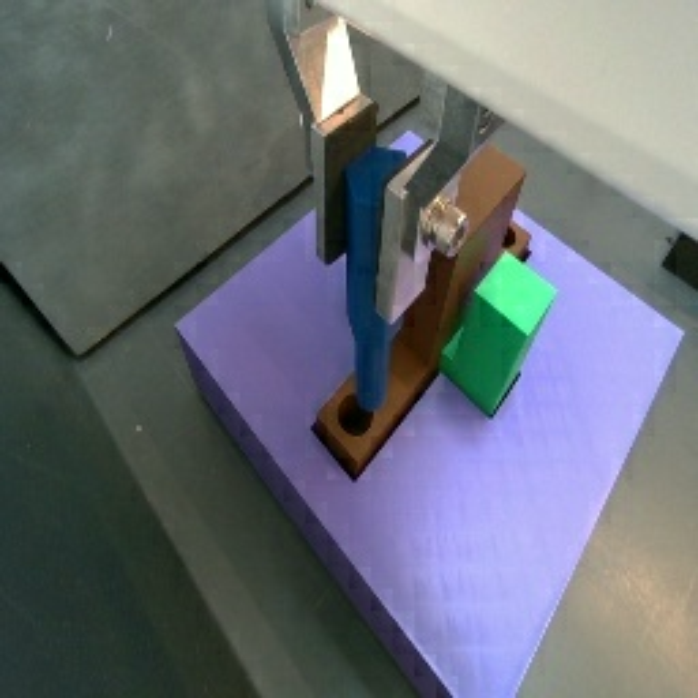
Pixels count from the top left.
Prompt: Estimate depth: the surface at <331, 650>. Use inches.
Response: About 9.1in.

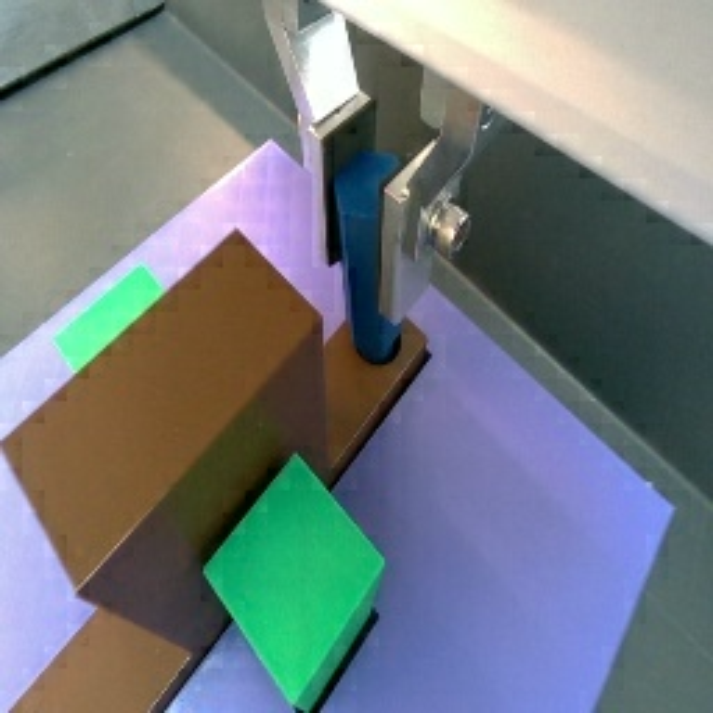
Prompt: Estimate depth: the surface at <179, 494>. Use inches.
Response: About 3.3in.

